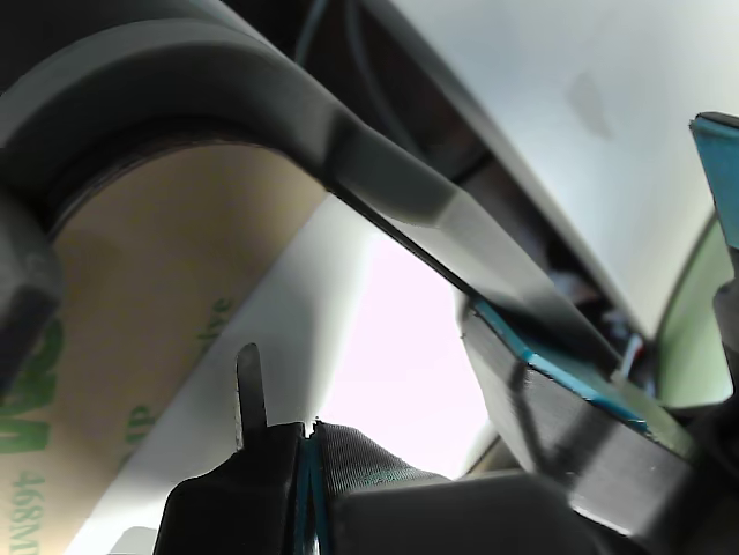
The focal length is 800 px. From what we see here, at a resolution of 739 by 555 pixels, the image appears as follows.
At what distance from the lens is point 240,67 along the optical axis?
0.314 ft

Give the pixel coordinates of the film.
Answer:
(137, 348)

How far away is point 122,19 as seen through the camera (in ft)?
0.319

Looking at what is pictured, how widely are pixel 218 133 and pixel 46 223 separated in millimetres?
24

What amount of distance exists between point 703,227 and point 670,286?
0.048 metres

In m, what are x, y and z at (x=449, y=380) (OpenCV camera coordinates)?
(0.014, 0.017, 0.160)

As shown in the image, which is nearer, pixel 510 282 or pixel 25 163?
pixel 25 163

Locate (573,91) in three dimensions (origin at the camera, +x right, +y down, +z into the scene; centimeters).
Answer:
(8.0, -8.6, 31.7)

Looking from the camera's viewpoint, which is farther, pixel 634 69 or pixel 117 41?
pixel 634 69

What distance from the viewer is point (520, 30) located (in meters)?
0.275

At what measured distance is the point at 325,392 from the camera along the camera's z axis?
13.5 cm

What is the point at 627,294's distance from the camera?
47.3 cm

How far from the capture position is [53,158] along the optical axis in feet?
0.279

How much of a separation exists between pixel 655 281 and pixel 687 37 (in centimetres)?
18.6

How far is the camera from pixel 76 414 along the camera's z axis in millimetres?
99

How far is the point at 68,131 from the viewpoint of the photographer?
0.084 metres

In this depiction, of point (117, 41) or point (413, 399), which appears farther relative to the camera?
point (413, 399)

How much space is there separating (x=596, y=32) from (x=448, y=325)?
0.207 m
